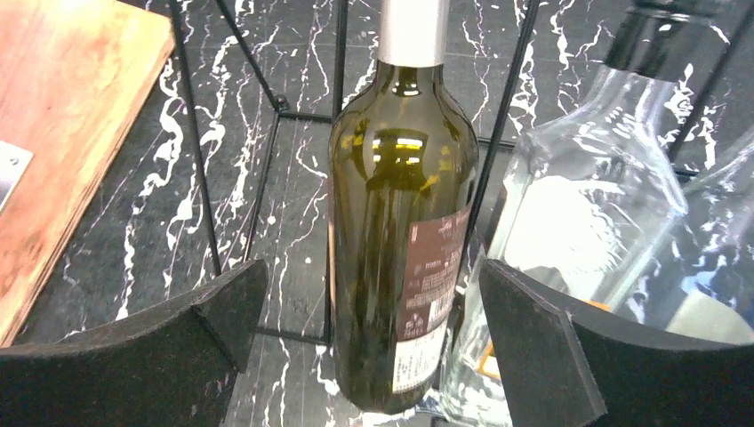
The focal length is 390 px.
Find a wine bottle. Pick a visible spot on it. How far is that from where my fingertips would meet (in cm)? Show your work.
Where the fingertips would meet: pixel (372, 267), depth ≈ 14.9 cm
Wine bottle: pixel (401, 231), depth ≈ 17.7 cm
Forward = object depth − fingertip depth = 17.7 − 14.9 = 2.8 cm
Right of the fingertips ≈ 1.3 cm
Down from the fingertips ≈ -1.3 cm
Distance = √(forward² + right² + down²) = √(2.8² + 1.3² + (-1.3)²) = 3.3 cm
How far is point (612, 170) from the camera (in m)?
0.16
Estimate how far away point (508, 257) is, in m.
0.19
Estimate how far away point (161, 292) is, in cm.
32.8
